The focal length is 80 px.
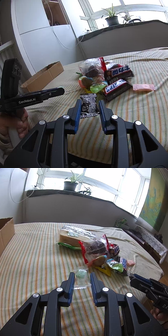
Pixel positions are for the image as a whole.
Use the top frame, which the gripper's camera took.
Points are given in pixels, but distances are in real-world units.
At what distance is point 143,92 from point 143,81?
0.04 metres

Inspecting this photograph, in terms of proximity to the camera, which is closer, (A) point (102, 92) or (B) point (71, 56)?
(A) point (102, 92)

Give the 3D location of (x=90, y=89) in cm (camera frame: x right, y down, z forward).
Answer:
(1.4, 1.0, 16.7)

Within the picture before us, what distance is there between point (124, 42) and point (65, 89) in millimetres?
705

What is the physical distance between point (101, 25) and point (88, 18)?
0.30 meters

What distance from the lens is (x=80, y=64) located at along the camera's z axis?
31.4cm

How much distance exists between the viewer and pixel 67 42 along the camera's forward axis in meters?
0.72

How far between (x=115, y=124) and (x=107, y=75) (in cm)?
13.8

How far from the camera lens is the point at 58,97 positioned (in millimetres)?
228

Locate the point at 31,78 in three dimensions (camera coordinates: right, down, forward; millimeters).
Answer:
(-339, -33, 436)

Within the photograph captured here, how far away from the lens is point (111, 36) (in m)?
0.64

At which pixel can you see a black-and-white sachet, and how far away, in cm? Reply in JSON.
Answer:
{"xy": [89, 106], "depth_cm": 11.1}

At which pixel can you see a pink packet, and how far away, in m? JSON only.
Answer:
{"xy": [143, 87], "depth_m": 0.125}

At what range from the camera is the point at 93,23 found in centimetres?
120.5

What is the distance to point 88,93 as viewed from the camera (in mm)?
127

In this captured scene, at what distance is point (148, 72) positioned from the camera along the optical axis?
0.16 metres

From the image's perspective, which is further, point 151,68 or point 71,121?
point 151,68

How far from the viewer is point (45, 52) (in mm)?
531

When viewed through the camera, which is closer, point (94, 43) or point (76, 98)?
point (76, 98)
